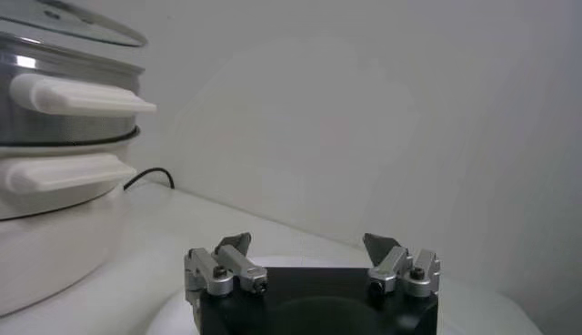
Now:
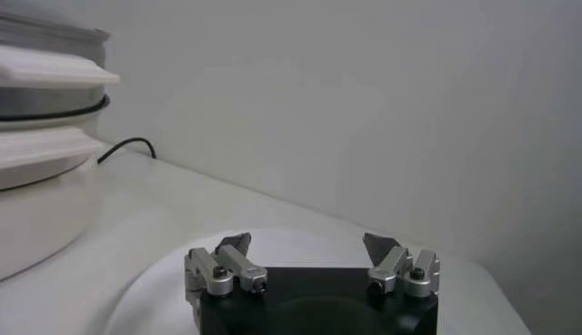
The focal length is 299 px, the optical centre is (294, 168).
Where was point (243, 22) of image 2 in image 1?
[262, 58]
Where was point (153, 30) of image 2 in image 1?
[177, 67]
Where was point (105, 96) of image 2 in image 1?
[136, 127]
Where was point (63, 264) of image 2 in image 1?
[86, 292]
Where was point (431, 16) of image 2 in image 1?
[443, 50]
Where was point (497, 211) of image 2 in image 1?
[523, 240]
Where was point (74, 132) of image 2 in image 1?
[109, 158]
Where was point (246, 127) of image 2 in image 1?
[264, 157]
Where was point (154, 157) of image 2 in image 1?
[172, 187]
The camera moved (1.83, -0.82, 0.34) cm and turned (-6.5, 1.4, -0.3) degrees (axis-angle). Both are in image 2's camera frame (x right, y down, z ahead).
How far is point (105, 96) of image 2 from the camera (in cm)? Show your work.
In image 1: (136, 127)
Lens distortion: small
Corrected for the turn = (136, 127) rotated by (6.5, -1.4, 0.3) degrees = (123, 90)
Disparity in x = 123 - 105 = 18 px
Pixels from centre = 123 - 294 = -171 px
Depth = (focal length · move right - pixels from centre · move ahead) / disparity = (299 · 1.83 - (-171) · 0.34) / 18 = (547.17 - (-58.14)) / 18 = 605.31 / 18 = 33.6 cm
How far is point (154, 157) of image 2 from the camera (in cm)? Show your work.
In image 1: (172, 187)
Lens distortion: small
Corrected for the turn = (172, 187) rotated by (6.5, -1.4, 0.3) degrees = (163, 152)
Disparity in x = 163 - 154 = 9 px, too small to triangulate
Depth ≈ 60.4 cm
